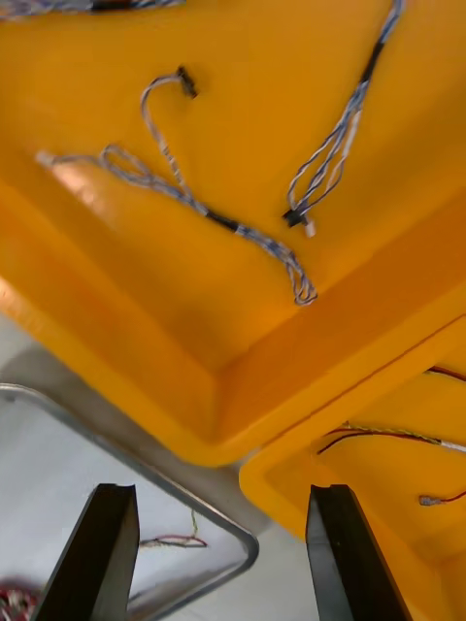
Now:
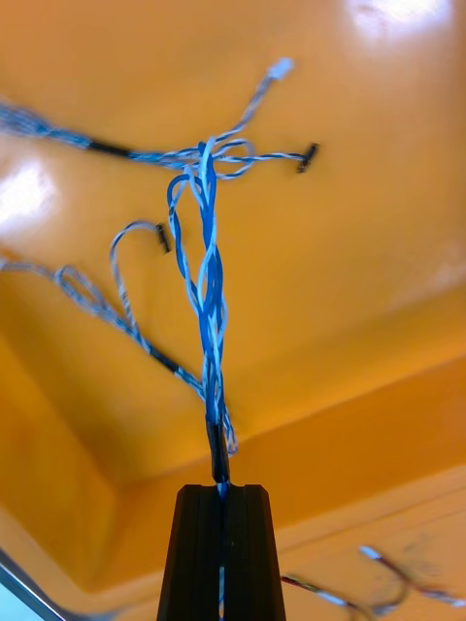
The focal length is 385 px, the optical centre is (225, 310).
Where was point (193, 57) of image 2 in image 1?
out of view
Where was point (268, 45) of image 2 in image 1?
out of view
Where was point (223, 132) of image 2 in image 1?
out of view
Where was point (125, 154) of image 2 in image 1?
[127, 5]
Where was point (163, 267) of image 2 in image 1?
[196, 118]
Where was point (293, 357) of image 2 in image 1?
[351, 182]
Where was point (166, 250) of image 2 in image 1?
[193, 95]
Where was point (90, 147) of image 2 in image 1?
[93, 8]
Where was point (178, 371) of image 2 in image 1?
[238, 228]
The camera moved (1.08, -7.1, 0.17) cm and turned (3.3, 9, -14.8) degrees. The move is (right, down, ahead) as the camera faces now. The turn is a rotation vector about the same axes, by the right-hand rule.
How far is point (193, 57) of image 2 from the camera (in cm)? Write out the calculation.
Same point in image 1: out of view, so can't triangulate
Depth ≈ 16.7 cm
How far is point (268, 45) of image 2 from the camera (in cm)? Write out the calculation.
Same point in image 1: out of view, so can't triangulate
Depth ≈ 16.7 cm
